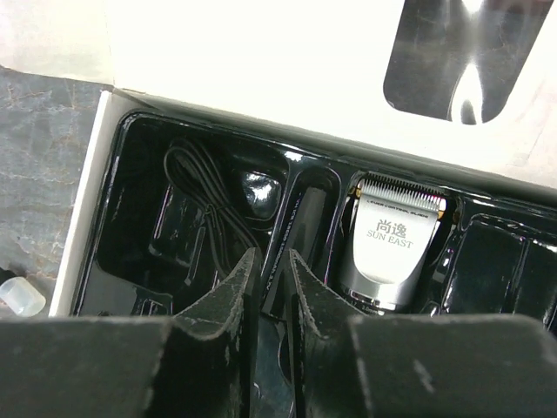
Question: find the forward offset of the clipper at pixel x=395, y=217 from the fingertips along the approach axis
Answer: 25 mm

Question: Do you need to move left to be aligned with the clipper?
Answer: nope

